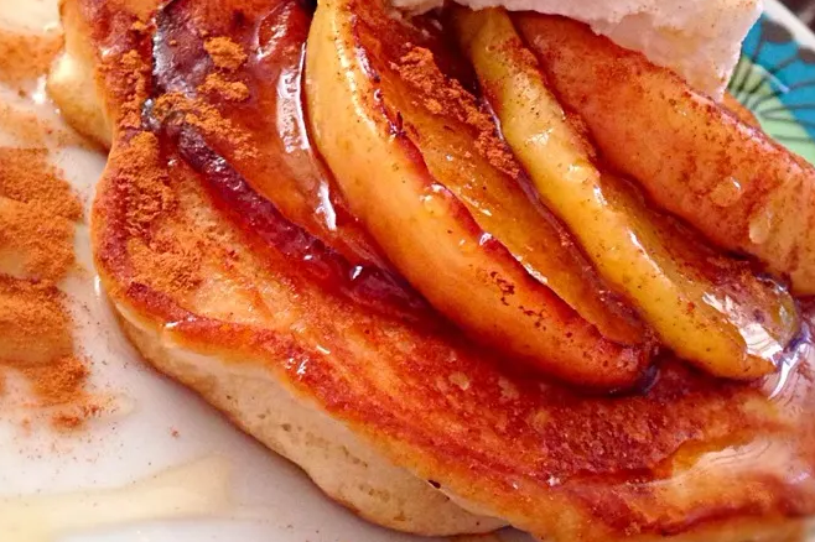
Based on this photo, what's the distance between the pancake at (x=359, y=323) and the caramelized apple slice at (x=453, y=197) in m? Number only.
Answer:
0.02
does the camera sit more than 0.3 m from the pancake
Return a boolean.
Answer:
False
Can you tell how far the caramelized apple slice at (x=453, y=197) is from the camera in m? Number only.
Answer:
0.19
Camera distance of the spot at pixel (x=631, y=472) in m? Number only.
Answer:
0.20
Along the viewing direction, how far away is the spot at pixel (x=431, y=130) in m? Number only.
Answer:
0.20
